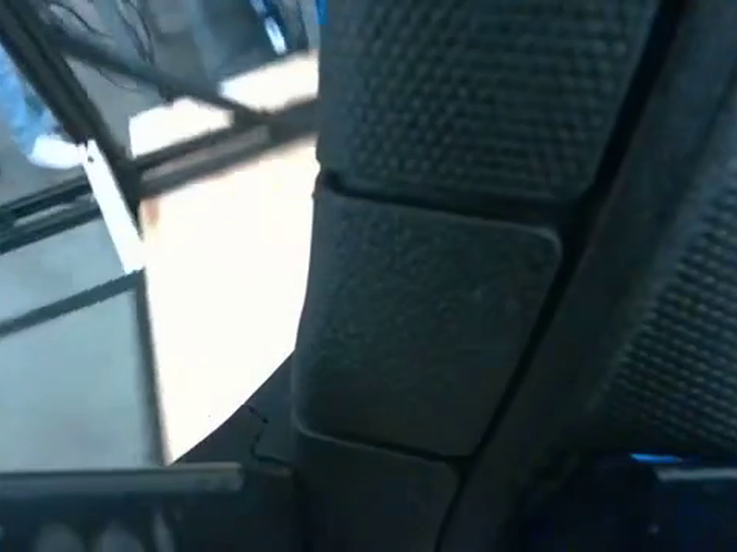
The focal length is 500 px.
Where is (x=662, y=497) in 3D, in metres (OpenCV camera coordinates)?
(0.023, 0.017, 0.040)

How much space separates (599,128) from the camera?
53 mm

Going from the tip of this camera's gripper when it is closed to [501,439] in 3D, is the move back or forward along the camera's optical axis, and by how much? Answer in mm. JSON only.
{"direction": "back", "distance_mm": 45}

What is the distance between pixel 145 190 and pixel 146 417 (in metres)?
0.316

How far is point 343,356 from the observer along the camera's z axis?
63 millimetres

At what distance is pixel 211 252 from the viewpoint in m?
0.573

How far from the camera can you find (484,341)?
0.061m

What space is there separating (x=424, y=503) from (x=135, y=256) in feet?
1.928

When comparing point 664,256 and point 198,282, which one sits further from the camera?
point 198,282

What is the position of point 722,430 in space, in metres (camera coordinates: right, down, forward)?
(0.043, 0.019, 0.064)

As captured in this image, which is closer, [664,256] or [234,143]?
[664,256]

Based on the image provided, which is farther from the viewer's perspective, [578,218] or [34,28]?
[34,28]

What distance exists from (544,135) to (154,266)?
0.587 metres

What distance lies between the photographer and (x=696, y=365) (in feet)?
0.201

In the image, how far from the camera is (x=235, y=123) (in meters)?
0.664

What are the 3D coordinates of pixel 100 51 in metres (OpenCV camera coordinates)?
(-0.276, -0.232, 0.491)

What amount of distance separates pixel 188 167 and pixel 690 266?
2.198ft

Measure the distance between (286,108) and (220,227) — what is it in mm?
200

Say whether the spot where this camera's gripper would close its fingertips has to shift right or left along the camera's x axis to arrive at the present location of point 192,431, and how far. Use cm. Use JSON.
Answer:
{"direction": "left", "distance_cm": 16.5}

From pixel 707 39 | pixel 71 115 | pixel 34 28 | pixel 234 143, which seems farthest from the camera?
pixel 234 143

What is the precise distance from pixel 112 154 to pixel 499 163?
0.632 m

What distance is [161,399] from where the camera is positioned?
1.561 ft

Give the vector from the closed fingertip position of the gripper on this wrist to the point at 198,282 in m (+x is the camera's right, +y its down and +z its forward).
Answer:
(-0.193, -0.010, 0.440)

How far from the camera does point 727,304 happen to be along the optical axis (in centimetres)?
5.9

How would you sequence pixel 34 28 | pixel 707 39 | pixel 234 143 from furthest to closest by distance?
pixel 234 143
pixel 34 28
pixel 707 39

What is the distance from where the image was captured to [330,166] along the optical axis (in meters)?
0.057

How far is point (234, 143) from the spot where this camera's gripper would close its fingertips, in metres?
0.617
